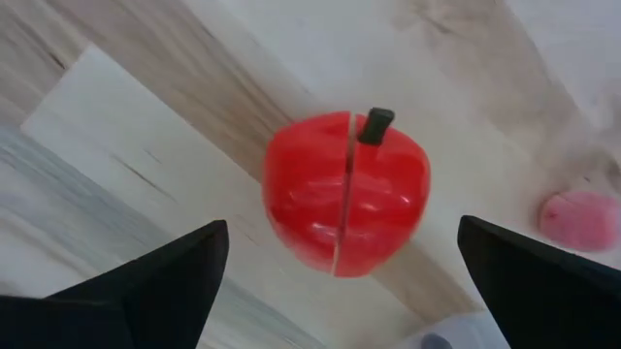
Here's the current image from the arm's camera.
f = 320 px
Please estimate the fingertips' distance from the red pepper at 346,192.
0.9 inches
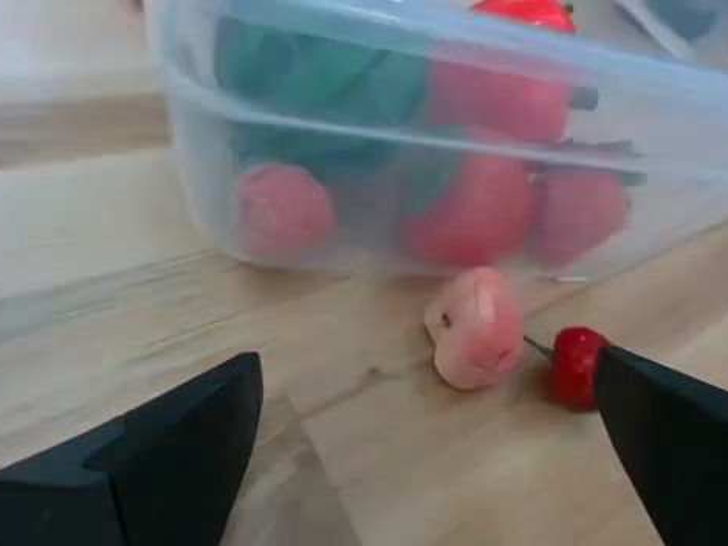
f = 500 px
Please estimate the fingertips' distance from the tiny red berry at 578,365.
2.0 inches
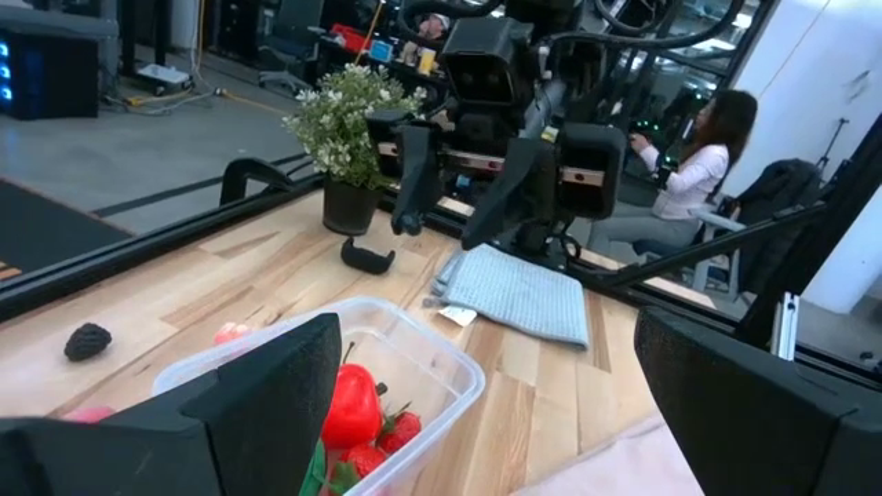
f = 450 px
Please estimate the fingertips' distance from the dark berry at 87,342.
13.3 inches
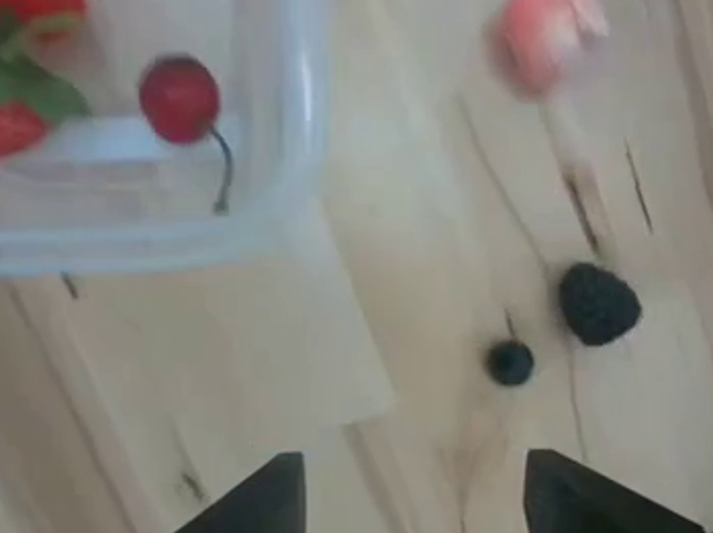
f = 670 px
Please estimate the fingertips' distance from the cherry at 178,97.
5.6 inches
